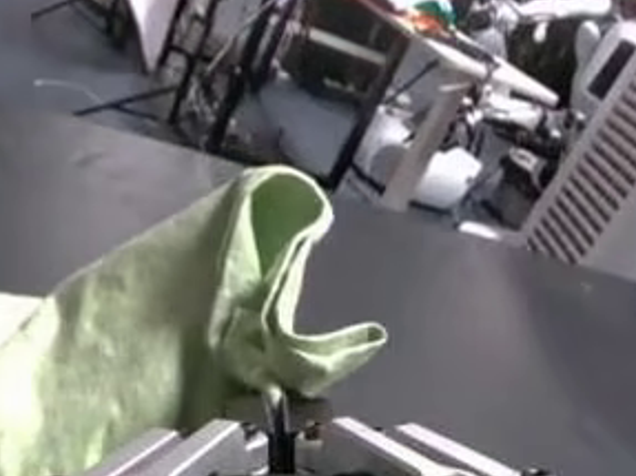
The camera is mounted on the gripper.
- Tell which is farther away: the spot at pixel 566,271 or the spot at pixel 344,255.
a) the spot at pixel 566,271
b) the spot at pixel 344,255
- a
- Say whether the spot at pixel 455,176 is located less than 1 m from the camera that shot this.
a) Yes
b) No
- b
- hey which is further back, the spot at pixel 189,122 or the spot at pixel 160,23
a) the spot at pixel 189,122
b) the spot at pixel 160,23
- b
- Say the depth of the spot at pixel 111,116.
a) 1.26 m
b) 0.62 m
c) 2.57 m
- c
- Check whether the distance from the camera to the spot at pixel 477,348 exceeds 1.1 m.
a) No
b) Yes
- a
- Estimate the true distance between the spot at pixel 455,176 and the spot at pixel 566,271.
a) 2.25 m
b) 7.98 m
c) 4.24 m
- a
